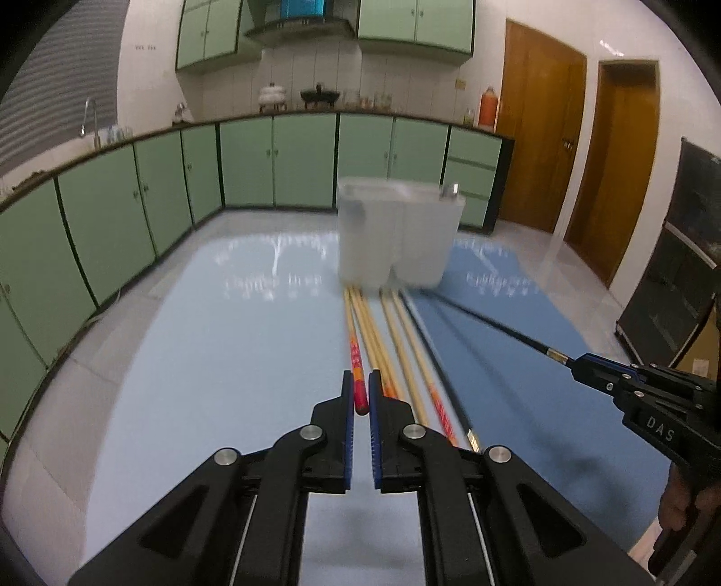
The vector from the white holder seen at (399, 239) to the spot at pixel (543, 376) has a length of 0.8 feet.
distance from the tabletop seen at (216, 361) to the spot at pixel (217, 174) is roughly 6.9 feet
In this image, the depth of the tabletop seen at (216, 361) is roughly 0.8 feet.
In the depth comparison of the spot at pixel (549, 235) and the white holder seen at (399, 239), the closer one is the white holder seen at (399, 239).
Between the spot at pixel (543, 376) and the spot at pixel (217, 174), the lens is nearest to the spot at pixel (543, 376).
